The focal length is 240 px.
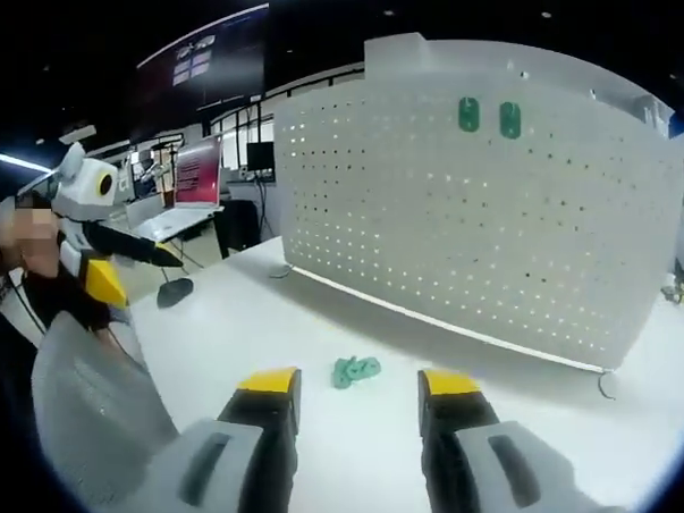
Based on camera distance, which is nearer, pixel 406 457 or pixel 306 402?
pixel 406 457

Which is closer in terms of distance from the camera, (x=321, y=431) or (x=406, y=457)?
(x=406, y=457)

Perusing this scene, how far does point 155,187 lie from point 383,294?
509.7cm

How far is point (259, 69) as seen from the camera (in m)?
0.469

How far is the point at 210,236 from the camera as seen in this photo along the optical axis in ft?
10.667

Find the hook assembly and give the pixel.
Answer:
[353,372]

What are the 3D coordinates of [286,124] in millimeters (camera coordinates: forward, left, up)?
(401, 109, 252)

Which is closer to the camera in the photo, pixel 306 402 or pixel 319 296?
pixel 306 402

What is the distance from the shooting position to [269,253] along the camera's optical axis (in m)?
0.636

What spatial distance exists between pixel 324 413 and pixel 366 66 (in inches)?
128.83

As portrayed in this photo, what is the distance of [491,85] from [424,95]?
90 millimetres

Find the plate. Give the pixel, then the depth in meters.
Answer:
(489, 208), 0.250 meters

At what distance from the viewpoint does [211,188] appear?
2.159ft

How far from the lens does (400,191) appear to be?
1.045ft

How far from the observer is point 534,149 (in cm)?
18.7

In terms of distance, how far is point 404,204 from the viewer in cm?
32.3

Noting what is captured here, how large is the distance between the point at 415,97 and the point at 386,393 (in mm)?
374

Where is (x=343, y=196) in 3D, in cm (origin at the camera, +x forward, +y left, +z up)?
(38.4, -0.1, 9.7)

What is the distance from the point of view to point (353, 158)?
0.345 meters
